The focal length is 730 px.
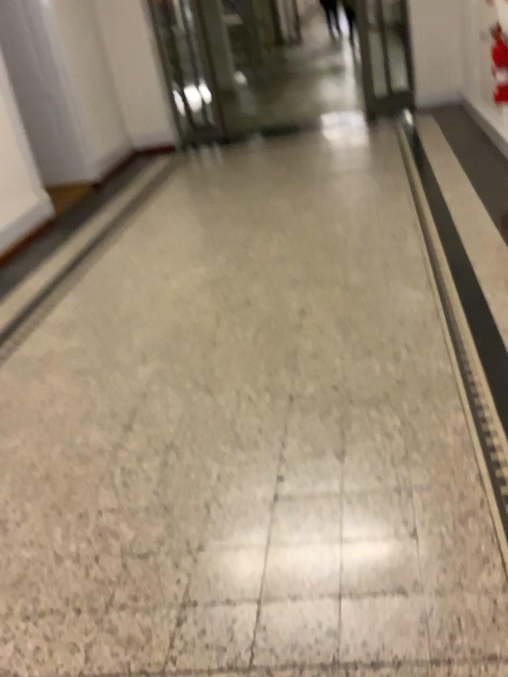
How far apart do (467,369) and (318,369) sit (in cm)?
57

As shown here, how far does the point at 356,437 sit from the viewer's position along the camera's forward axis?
236 centimetres

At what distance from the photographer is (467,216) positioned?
155 inches

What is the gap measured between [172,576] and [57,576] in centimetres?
36

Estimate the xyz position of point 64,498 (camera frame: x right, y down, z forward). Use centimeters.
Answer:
(-60, 51, 236)

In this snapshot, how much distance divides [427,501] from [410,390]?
2.19 ft

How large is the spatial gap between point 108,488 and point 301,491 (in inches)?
25.2

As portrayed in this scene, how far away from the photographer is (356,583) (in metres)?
1.78

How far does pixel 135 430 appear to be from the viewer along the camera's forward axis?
8.70ft

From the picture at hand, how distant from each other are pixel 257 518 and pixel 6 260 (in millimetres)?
3577

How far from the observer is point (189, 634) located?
1.72m

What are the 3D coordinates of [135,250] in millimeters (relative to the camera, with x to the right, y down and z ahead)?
(-715, -530, 4413)

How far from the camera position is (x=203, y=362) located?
3.06 m

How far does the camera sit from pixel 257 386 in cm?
278

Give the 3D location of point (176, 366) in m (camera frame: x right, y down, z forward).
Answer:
(-0.33, 0.12, 3.08)

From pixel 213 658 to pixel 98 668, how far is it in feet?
0.94

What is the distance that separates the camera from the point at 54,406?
118 inches

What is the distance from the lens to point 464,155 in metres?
4.88
